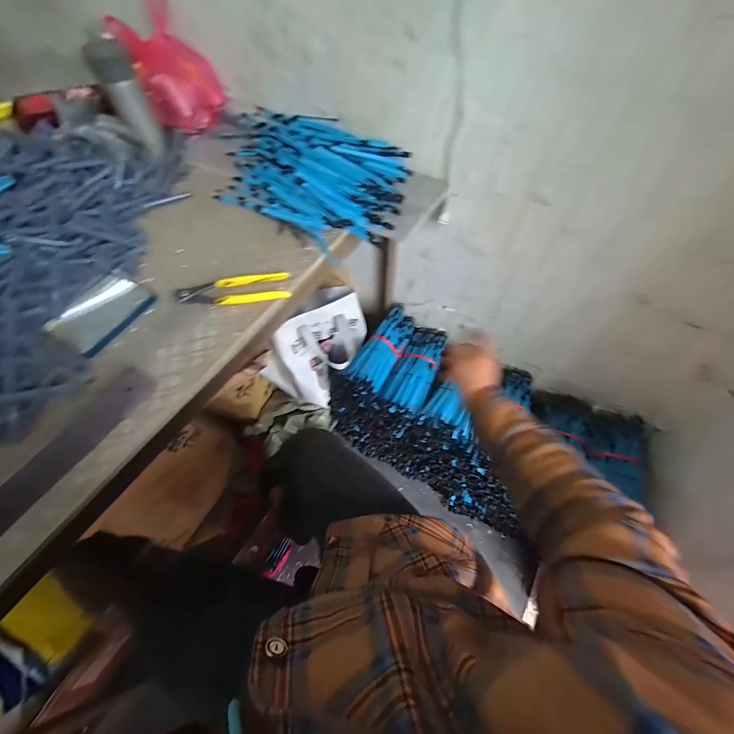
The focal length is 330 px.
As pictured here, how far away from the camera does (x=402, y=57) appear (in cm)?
53.5

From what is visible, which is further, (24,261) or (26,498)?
(24,261)

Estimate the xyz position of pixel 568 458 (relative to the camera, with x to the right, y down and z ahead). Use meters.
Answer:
(0.208, 0.095, 0.344)

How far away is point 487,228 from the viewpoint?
0.674 metres

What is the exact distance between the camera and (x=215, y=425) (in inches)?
34.57

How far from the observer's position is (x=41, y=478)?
1.183 ft

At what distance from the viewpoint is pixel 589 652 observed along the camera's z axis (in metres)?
0.143

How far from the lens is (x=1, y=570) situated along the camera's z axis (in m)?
0.323

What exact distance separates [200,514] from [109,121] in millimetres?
1002

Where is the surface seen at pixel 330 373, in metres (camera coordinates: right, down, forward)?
(-0.105, 0.018, 0.950)

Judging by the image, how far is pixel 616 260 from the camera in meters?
0.575

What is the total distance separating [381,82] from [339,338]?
21.57 inches

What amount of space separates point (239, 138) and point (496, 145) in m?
0.588

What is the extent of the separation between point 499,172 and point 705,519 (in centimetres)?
71.0

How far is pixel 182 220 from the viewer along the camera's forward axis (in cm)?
60.4

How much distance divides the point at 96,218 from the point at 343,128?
478 mm

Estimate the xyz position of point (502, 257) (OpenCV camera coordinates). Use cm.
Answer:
(28.6, -23.1, 70.1)

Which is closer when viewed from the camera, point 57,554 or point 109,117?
point 57,554

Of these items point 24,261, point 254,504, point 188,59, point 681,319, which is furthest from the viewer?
point 254,504

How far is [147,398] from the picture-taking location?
0.421 meters

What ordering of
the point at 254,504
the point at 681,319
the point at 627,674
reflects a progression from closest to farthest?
the point at 627,674 → the point at 681,319 → the point at 254,504

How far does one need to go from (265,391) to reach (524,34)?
945mm
